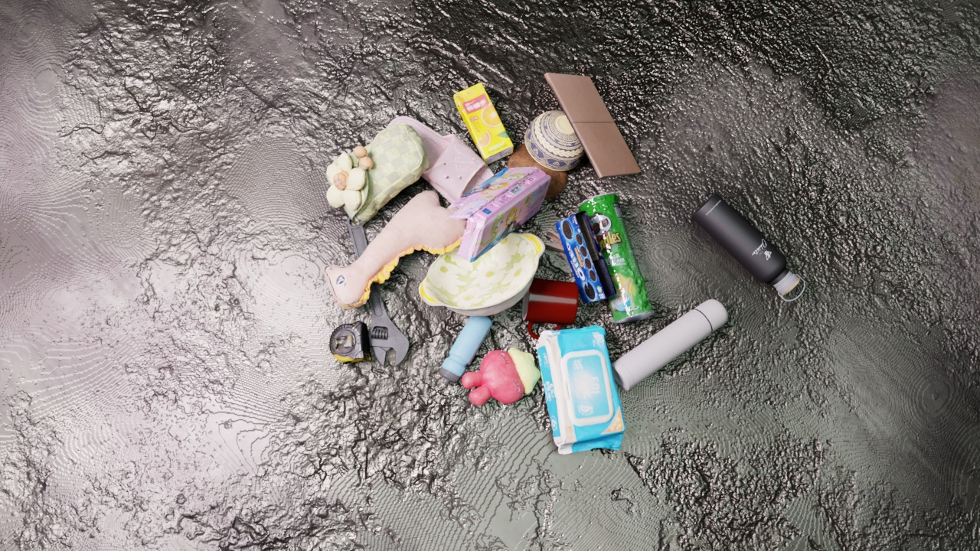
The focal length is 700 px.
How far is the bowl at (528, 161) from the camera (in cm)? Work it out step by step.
Opposite edges: (515, 150), (562, 190)
True size parallel to the image plane: about 11.1 cm
Size in pixels = sqrt((562 - 515)^2 + (190 - 150)^2) = 62 px
Distance = focal length * true size / size in pixels = 700 * 11.1 / 62 = 125.3 cm
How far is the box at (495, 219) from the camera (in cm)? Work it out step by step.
Opposite edges: (459, 245), (550, 181)
True size parallel to the image plane: about 18.3 cm
Size in pixels = sqrt((550 - 459)^2 + (245 - 181)^2) = 111 px
Distance = focal length * true size / size in pixels = 700 * 18.3 / 111 = 115.4 cm
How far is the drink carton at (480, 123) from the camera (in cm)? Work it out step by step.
Opposite edges: (466, 88), (501, 158)
True size parallel to the image plane: about 14.0 cm
Size in pixels = sqrt((501 - 466)^2 + (158 - 88)^2) = 78 px
Distance = focal length * true size / size in pixels = 700 * 14.0 / 78 = 125.6 cm
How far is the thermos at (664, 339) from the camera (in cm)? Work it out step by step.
Opposite edges: (615, 379), (724, 307)
True size parallel to the image plane: about 22.3 cm
Size in pixels = sqrt((724 - 615)^2 + (379 - 307)^2) = 131 px
Distance = focal length * true size / size in pixels = 700 * 22.3 / 131 = 119.2 cm
